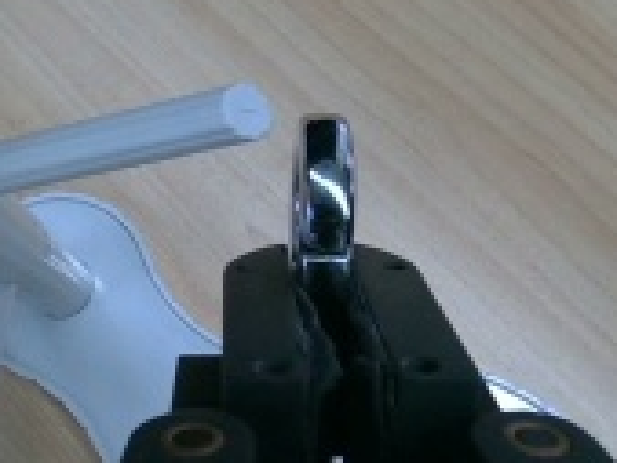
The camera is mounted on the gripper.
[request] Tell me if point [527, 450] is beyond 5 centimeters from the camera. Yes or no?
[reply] Yes
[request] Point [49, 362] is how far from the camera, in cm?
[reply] 23.3 centimeters
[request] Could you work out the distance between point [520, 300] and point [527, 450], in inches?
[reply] 7.7 inches
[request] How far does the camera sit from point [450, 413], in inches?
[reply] 3.1 inches
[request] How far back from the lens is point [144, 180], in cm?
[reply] 25.9 centimeters
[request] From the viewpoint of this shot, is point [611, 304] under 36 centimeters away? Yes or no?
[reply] Yes
